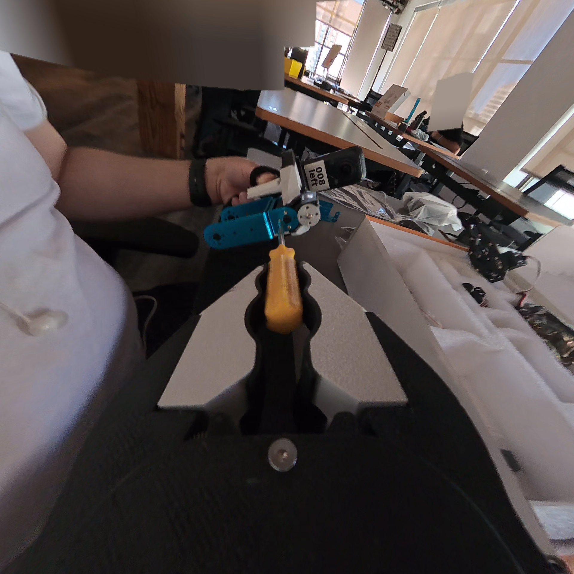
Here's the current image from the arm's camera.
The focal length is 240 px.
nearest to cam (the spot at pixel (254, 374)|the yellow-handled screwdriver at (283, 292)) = the spot at pixel (254, 374)
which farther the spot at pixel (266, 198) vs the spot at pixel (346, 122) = the spot at pixel (346, 122)
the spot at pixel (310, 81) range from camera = 2.47 metres
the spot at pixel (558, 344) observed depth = 0.29 metres
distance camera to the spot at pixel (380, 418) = 0.06 metres
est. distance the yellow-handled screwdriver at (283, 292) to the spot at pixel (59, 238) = 0.23 metres
